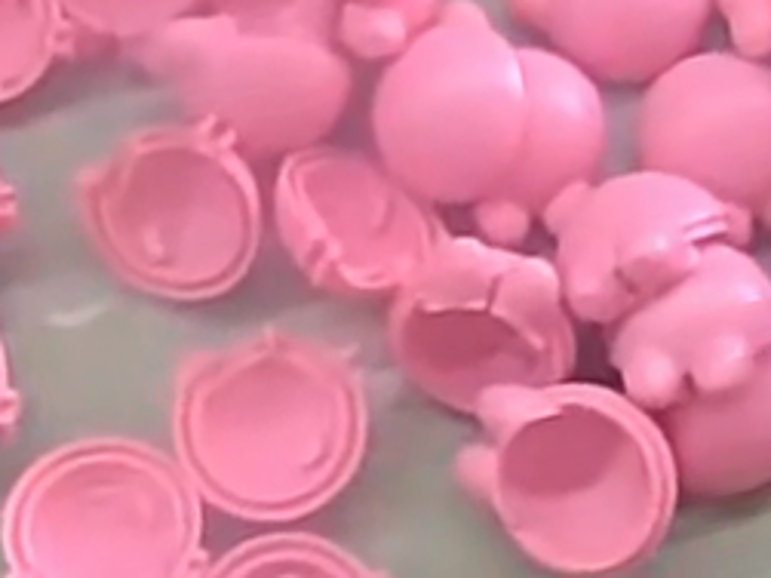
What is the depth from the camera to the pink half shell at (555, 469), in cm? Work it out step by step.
Opposite edges: (459, 477), (679, 477)
Physical size across the line of sight ≈ 3.4 cm
Size in pixels = 679 − 459 = 220 px
Focal length ≈ 1970 px
Depth = focal length × physical size / size in pixels = 1970 × 3.4 / 220 = 30.4 cm
